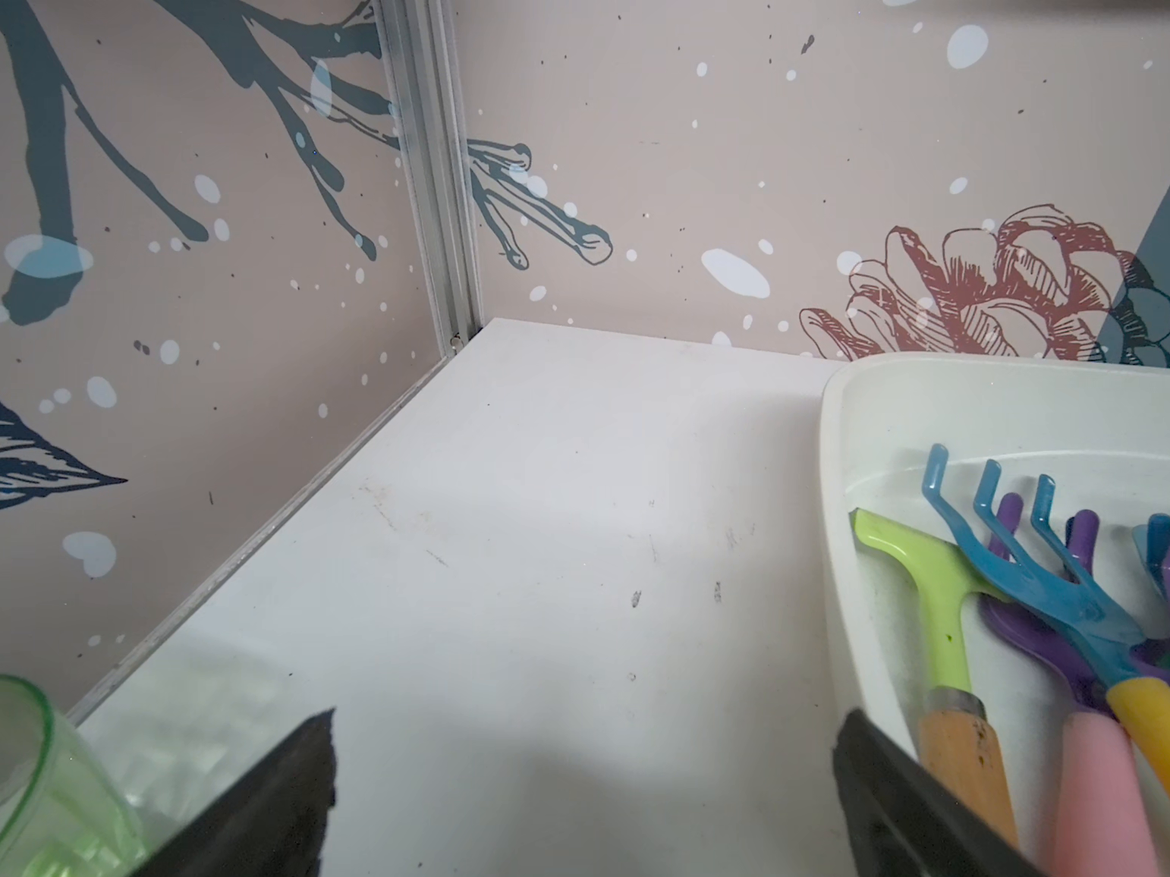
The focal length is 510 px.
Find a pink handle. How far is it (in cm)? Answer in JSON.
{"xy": [1106, 867], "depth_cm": 14.7}
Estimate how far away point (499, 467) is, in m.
0.318
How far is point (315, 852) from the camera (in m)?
0.087
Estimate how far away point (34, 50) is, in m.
0.221
